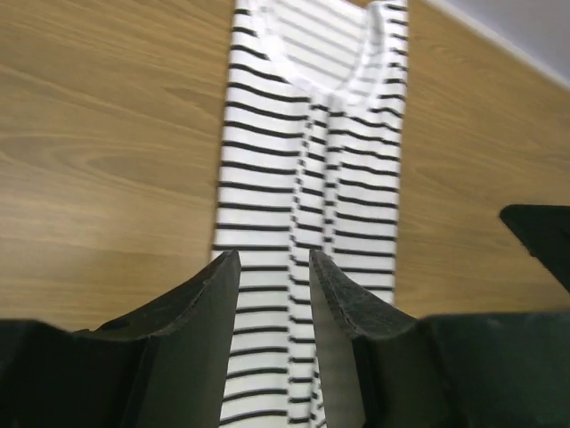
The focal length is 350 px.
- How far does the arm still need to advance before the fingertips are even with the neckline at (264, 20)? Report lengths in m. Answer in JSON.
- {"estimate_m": 0.289}
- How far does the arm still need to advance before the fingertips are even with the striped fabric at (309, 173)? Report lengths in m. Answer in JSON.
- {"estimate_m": 0.179}
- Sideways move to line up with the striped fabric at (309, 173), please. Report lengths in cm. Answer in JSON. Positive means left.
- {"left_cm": -2.9}
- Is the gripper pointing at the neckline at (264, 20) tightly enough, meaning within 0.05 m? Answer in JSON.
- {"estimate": true}
